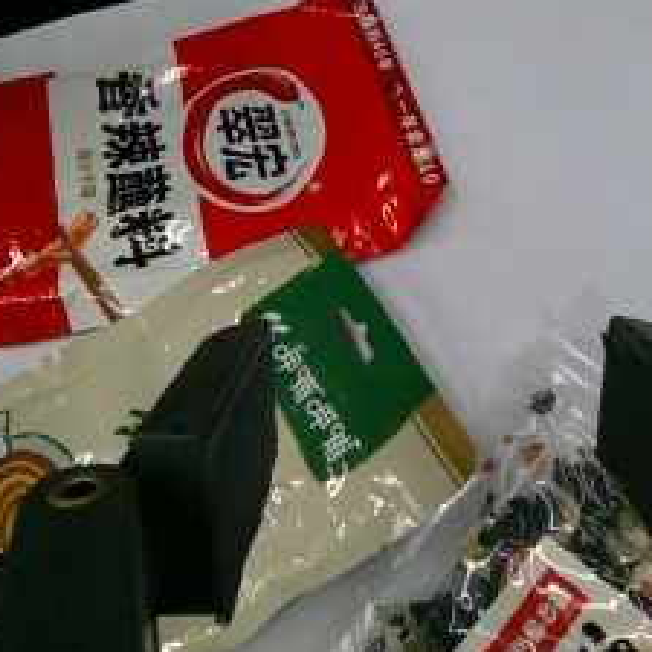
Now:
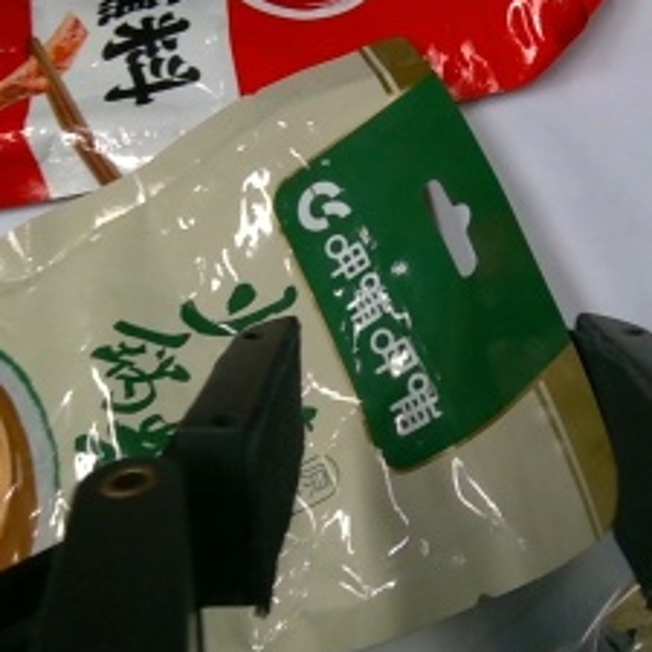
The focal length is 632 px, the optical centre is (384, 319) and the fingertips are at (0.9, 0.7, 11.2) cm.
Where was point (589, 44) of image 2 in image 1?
[430, 226]
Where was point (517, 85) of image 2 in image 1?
[389, 250]
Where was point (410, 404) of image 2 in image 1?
[333, 442]
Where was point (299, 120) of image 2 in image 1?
[252, 275]
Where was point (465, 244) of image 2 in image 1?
[364, 345]
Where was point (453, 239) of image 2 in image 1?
[356, 342]
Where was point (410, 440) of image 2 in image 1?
[335, 464]
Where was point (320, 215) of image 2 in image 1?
[269, 334]
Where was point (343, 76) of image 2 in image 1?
[280, 248]
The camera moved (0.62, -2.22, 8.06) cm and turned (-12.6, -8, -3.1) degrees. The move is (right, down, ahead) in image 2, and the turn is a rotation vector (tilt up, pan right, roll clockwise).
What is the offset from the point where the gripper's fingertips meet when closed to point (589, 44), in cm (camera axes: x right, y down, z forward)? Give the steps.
Same point in image 1: (430, 226)
Lens distortion: small
Without the rotation = (430, 226) rotated by (12.6, 8, 3.1) degrees = (535, 78)
Shift in x = 535 - 589 = -54 px
Pixels from centre = 535 - 384 = 151 px
Depth = (focal length × move right - pixels from centre × move ahead) / shift = (632 × 0.62 - 151 × 8.06) / (-54) = (391.84 - 1217.06) / (-54) = -825.22 / (-54) = 15.3 cm
Right of the camera = (x - centre x) × depth / focal length = (589 - 384) × 15.3 / 632 = 5.0 cm
Down from the camera = (y - centre y) × depth / focal length = (44 - 319) × 15.3 / 632 = -6.7 cm
From the fingertips = (right, down, depth) - fingertips = (5.0, -6.7, 15.3) - (0.9, 0.7, 11.2) = (4.1, -7.4, 4.1) cm
Is that point where the fingertips would close? no
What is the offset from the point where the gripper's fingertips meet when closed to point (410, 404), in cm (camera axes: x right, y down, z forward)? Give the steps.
Same point in image 1: (333, 442)
Lens distortion: small
Without the rotation = (333, 442) rotated by (12.6, 8, 3.1) degrees = (419, 301)
Shift in y = 301 - 404 = -103 px
Pixels from centre = 301 - 319 = -18 px
Depth = (focal length × move down - pixels from centre × move ahead) / shift = (632 × (-2.22) - (-18) × 8.06) / (-103) = (-1403.04 - (-145.08)) / (-103) = -1257.96 / (-103) = 12.2 cm
Right of the camera = (x - centre x) × depth / focal length = (410 - 384) × 12.2 / 632 = 0.5 cm
Down from the camera = (y - centre y) × depth / focal length = (404 - 319) × 12.2 / 632 = 1.6 cm
From the fingertips = (right, down, depth) - fingertips = (0.5, 1.6, 12.2) - (0.9, 0.7, 11.2) = (-0.4, 0.9, 1.0) cm
Is that point where the fingertips would close? maybe
